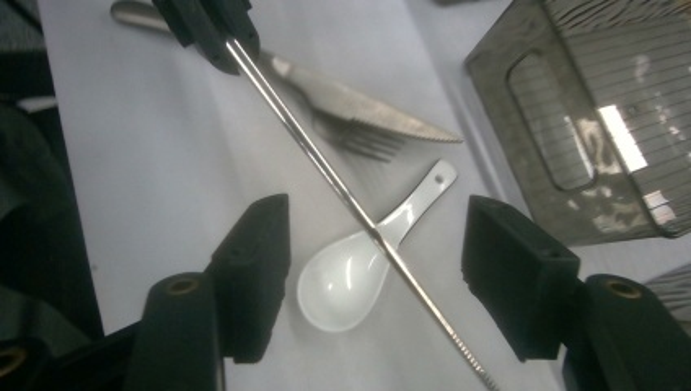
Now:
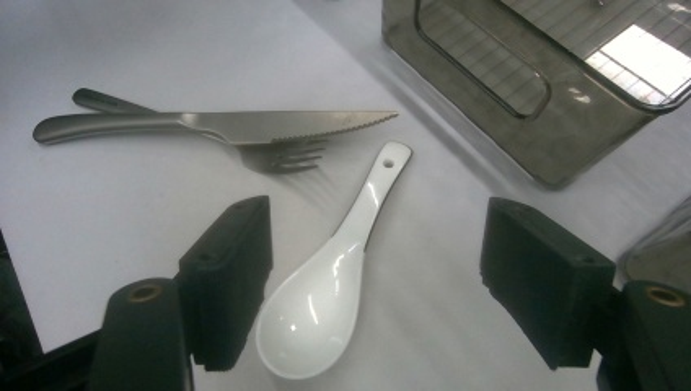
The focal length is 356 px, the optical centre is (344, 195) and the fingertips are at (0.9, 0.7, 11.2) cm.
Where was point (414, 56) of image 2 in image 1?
[487, 93]
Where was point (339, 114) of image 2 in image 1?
[415, 121]
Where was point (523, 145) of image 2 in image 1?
[543, 203]
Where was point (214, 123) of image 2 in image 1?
[302, 80]
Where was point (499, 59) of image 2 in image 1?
[562, 135]
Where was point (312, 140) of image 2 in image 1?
[383, 134]
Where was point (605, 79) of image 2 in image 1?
[639, 194]
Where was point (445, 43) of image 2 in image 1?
[522, 102]
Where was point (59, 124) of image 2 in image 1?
[141, 11]
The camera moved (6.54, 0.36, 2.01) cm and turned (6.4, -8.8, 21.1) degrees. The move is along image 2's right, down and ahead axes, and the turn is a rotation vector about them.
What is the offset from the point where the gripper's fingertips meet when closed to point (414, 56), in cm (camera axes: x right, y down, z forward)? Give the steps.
Same point in image 1: (487, 93)
Lens distortion: small
Corrected for the turn = (487, 93) rotated by (-6.4, 8.8, -21.1) degrees = (505, 73)
Shift in x = 505 − 414 = 91 px
Pixels from centre = 505 − 344 = 161 px
Depth = (focal length × move right − pixels from centre × move ahead) / shift = (356 × 6.54 − 161 × 2.01) / 91 = (2328.24 − 323.61) / 91 = 2004.63 / 91 = 22.0 cm
Right of the camera = (x − centre x) × depth / focal length = (414 − 344) × 22.0 / 356 = 4.3 cm
Down from the camera = (y − centre y) × depth / focal length = (56 − 195) × 22.0 / 356 = -8.6 cm
From the fingertips = (right, down, depth) − fingertips = (4.3, -8.6, 22.0) − (0.9, 0.7, 11.2) = (3.4, -9.3, 10.8) cm
Between the fingers? no
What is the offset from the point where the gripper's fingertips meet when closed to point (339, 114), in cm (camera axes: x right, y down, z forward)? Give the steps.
Same point in image 1: (415, 121)
Lens distortion: small
Corrected for the turn = (415, 121) rotated by (-6.4, 8.8, -21.1) degrees = (445, 128)
Shift in x = 445 − 339 = 106 px
Pixels from centre = 445 − 344 = 101 px
Depth = (focal length × move right − pixels from centre × move ahead) / shift = (356 × 6.54 − 101 × 2.01) / 106 = (2328.24 − 203.01) / 106 = 2125.23 / 106 = 20.0 cm
Right of the camera = (x − centre x) × depth / focal length = (339 − 344) × 20.0 / 356 = -0.3 cm
Down from the camera = (y − centre y) × depth / focal length = (114 − 195) × 20.0 / 356 = -4.6 cm
From the fingertips = (right, down, depth) − fingertips = (-0.3, -4.6, 20.0) − (0.9, 0.7, 11.2) = (-1.2, -5.3, 8.8) cm
Between the fingers? no
